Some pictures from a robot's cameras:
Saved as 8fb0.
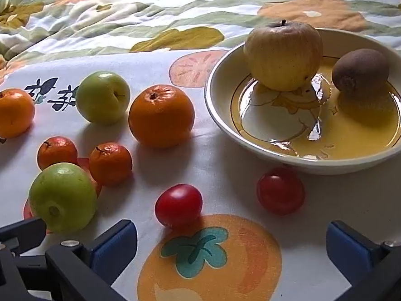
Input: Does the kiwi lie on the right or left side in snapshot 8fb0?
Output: Right.
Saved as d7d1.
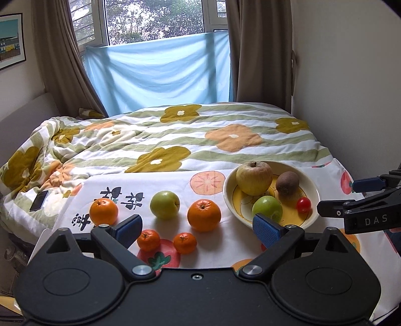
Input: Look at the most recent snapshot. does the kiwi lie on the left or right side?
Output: Right.
